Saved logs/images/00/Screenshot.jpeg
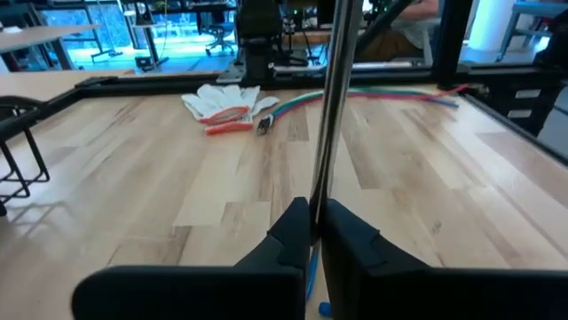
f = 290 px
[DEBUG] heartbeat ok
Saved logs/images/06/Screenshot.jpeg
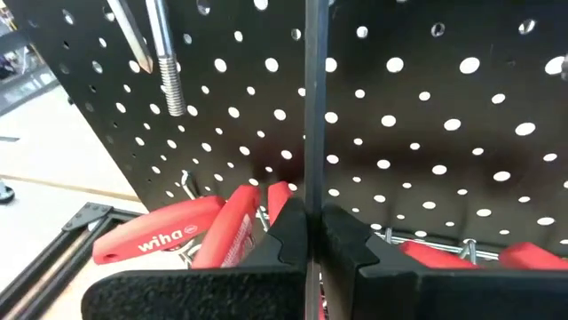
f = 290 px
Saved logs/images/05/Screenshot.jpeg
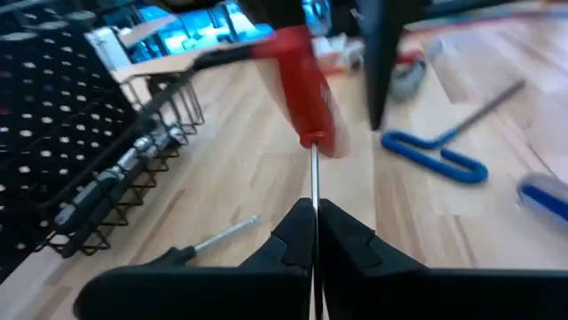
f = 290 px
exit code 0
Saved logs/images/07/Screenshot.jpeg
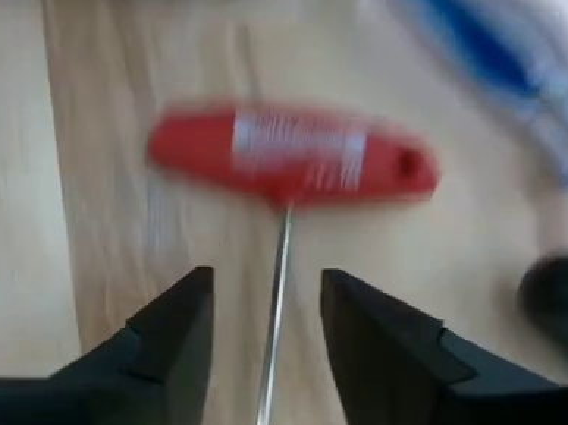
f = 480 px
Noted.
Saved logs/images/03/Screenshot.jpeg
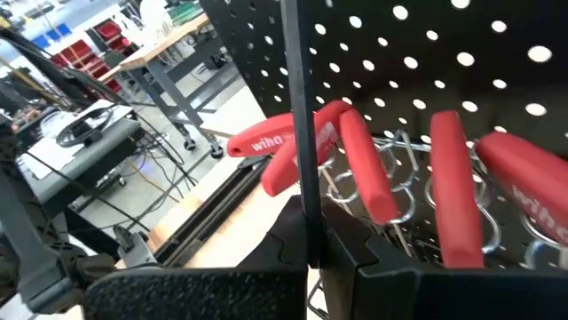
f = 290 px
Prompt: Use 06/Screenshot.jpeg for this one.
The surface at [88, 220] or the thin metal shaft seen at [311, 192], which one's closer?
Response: The thin metal shaft seen at [311, 192]

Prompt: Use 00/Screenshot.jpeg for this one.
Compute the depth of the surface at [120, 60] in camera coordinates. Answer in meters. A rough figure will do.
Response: 3.6 meters

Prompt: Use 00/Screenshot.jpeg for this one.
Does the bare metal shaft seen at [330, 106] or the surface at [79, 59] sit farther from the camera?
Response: The surface at [79, 59]

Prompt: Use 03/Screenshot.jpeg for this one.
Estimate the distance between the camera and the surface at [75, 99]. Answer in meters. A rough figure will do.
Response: 1.0 meters

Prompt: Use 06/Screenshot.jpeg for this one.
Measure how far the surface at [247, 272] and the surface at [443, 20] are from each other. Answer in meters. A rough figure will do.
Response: 0.1 meters

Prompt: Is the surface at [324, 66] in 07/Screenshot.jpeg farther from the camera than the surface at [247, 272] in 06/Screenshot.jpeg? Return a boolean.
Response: True

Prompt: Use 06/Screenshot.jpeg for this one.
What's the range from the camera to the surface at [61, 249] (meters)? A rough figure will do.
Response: 0.4 meters

